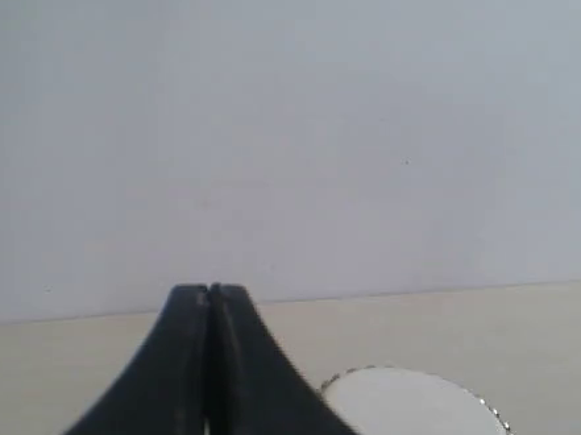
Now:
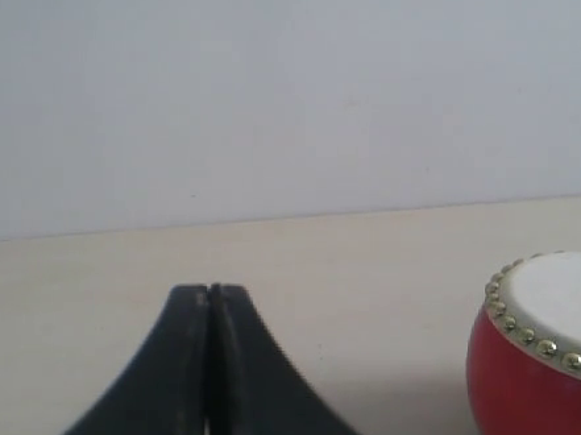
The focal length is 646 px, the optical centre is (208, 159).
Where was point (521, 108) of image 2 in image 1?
[354, 217]
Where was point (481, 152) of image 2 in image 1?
[321, 255]
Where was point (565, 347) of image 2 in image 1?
out of view
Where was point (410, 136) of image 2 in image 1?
[259, 239]
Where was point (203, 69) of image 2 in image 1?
[67, 169]
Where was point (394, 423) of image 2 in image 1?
out of view
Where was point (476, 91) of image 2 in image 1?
[316, 201]
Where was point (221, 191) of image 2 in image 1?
[79, 288]
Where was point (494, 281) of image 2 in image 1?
hidden
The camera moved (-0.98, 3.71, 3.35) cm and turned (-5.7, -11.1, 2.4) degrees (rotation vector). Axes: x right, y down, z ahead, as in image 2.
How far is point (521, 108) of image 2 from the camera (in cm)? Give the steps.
In image 1: (354, 217)
Lens distortion: small
Without the rotation = (354, 217) rotated by (5.7, 11.1, -2.4) degrees = (494, 145)
Parallax in y = 145 − 108 = 37 px
Pixels from centre = 145 − 159 = -14 px
Depth = (focal length × move down − pixels from centre × move ahead) / parallax = (646 × 3.71 − (-14) × 3.35) / 37 = (2396.66 − (-46.9)) / 37 = 2443.56 / 37 = 66.0 cm
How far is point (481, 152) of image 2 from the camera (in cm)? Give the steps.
In image 1: (321, 255)
Lens distortion: small
Without the rotation = (321, 255) rotated by (5.7, 11.1, -2.4) degrees = (457, 186)
Parallax in y = 186 − 152 = 34 px
Pixels from centre = 186 − 159 = 27 px
Depth = (focal length × move down − pixels from centre × move ahead) / parallax = (646 × 3.71 − 27 × 3.35) / 34 = (2396.66 − 90.45) / 34 = 2306.21 / 34 = 67.8 cm
